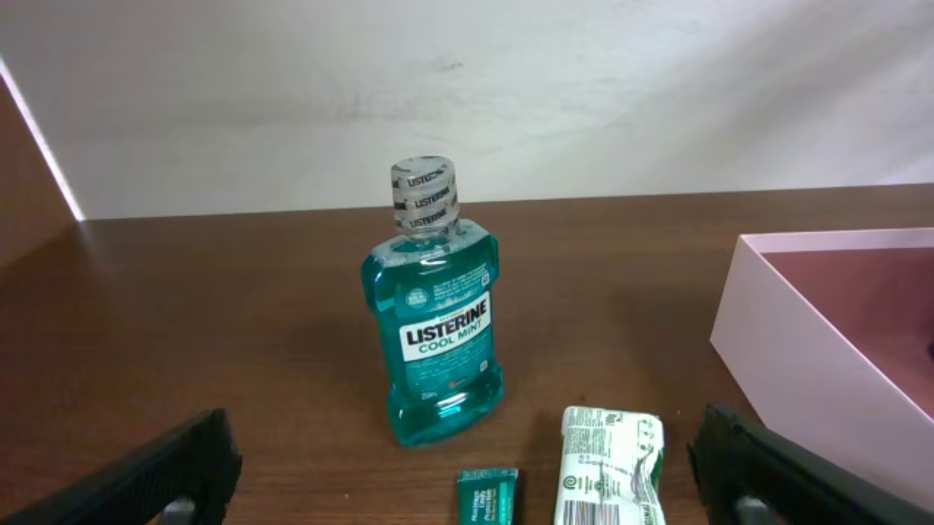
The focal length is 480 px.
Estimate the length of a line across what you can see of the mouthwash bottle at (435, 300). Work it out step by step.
True size ≈ 6.9 cm
Edge pixels: (367, 303), (491, 298)
Size in pixels = √((491 − 367)² + (303 − 298)²) = 124 px
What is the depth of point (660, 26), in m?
0.517
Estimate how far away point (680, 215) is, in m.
0.560
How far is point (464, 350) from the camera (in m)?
0.271
